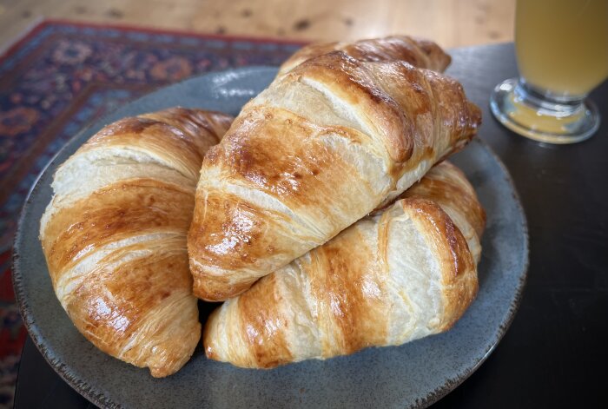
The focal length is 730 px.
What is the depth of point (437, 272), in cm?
30.5
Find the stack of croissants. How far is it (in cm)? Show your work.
Location: (276, 216)
Endpoints: (54, 279), (474, 133)
Size in pixels = sqrt((474 - 54)**2 + (279 - 133)**2) = 445 px
Physical size ~ 19.0 cm
Depth = focal length * physical size / size in pixels = 730 * 19.0 / 445 = 31.2 cm
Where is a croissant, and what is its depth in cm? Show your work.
Location: (318, 163)
Endpoints: (190, 252), (446, 77)
Size in pixels = sqrt((446 - 190)**2 + (252 - 77)**2) = 310 px
Physical size ~ 13.1 cm
Depth = focal length * physical size / size in pixels = 730 * 13.1 / 310 = 30.8 cm
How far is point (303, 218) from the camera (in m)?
0.30
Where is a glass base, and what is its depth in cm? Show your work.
Location: (543, 114)
Endpoints: (490, 99), (597, 129)
Size in pixels = sqrt((597 - 490)**2 + (129 - 99)**2) = 111 px
Physical size ~ 7.1 cm
Depth = focal length * physical size / size in pixels = 730 * 7.1 / 111 = 46.7 cm
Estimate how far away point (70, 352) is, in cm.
30.8
